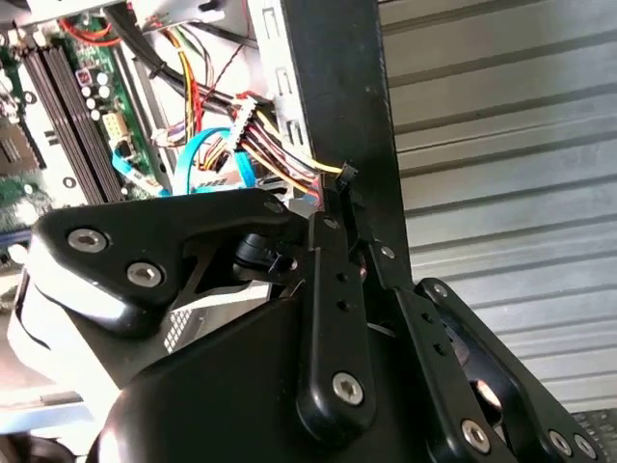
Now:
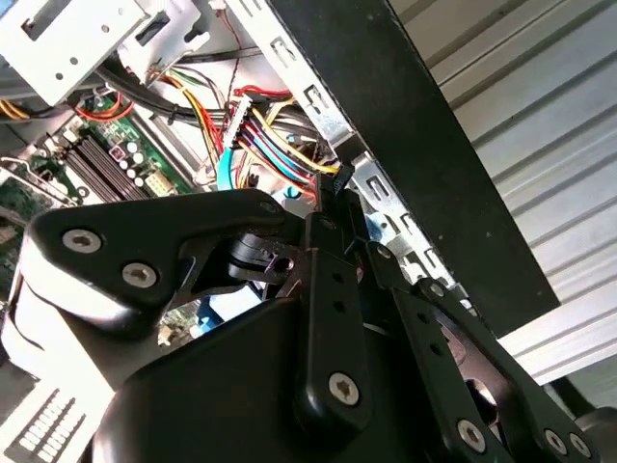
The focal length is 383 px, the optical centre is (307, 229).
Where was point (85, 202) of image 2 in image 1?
[28, 110]
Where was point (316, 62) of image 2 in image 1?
[308, 102]
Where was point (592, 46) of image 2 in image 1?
[531, 174]
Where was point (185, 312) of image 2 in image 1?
hidden
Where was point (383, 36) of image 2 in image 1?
[371, 108]
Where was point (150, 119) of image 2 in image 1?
[133, 60]
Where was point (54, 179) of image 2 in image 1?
[2, 71]
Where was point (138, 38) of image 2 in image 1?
out of view
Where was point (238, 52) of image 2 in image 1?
[244, 39]
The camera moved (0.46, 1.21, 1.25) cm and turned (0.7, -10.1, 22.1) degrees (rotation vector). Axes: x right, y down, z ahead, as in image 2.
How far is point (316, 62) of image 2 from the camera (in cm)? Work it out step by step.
Match in image 1: (308, 102)
Lens distortion: small
Without the rotation = (308, 102) rotated by (-0.7, 10.1, -22.1) degrees = (327, 103)
Parallax in y = 103 - 62 = 41 px
Pixels from centre = 103 - 229 = -126 px
Depth = (focal length * move down - pixels from centre * move ahead) / parallax = (383 * 1.21 - (-126) * 1.25) / 41 = (463.43 - (-157.5)) / 41 = 620.93 / 41 = 15.1 cm
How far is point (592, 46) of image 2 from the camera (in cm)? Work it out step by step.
Match in image 1: (531, 174)
Lens distortion: small
Without the rotation = (531, 174) rotated by (-0.7, 10.1, -22.1) degrees = (587, 68)
Parallax in y = 68 - 46 = 22 px
Pixels from centre = 68 - 229 = -161 px
Depth = (focal length * move down - pixels from centre * move ahead) / parallax = (383 * 1.21 - (-161) * 1.25) / 22 = (463.43 - (-201.25)) / 22 = 664.68 / 22 = 30.2 cm
